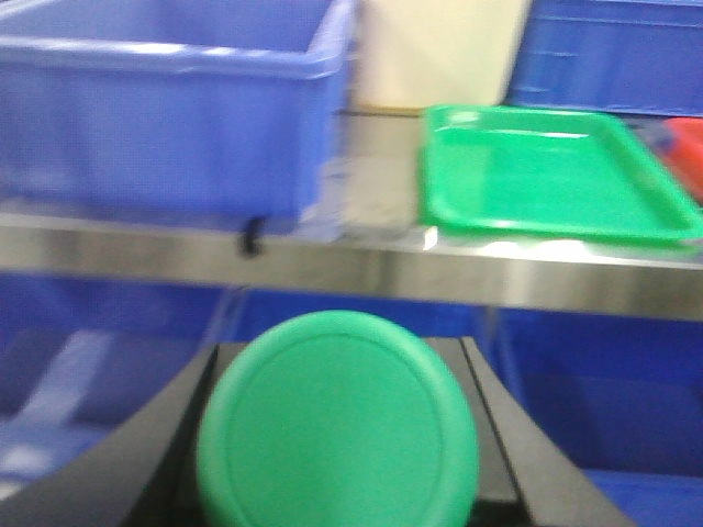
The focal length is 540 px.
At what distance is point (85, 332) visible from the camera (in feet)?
3.438

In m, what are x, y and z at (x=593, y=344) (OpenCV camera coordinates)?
(0.434, 0.181, 0.933)

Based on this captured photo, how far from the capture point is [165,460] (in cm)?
8.2

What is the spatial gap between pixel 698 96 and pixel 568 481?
2.950 feet

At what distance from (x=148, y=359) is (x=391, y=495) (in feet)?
3.355

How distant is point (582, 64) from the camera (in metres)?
0.781

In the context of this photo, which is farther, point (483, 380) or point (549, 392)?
point (549, 392)

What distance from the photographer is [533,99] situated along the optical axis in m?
0.814

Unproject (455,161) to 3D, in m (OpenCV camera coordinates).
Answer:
(0.143, -0.095, 0.669)

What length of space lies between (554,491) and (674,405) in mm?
1040

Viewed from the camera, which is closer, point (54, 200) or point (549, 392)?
point (54, 200)

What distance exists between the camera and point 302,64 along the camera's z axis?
0.429 metres

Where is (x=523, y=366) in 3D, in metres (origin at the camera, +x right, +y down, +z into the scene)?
(0.323, 0.224, 0.956)

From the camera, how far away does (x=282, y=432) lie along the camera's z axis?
0.277 feet

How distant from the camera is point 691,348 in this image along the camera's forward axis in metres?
0.918

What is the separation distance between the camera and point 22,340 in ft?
3.434

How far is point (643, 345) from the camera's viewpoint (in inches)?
36.57

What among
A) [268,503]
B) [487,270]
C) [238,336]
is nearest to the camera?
[268,503]

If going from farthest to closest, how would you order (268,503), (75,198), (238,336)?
1. (238,336)
2. (75,198)
3. (268,503)

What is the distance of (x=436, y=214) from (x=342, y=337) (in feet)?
1.409

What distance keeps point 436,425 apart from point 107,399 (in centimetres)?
98.0

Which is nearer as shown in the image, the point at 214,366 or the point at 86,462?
the point at 86,462

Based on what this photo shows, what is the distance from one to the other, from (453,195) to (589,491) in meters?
0.540
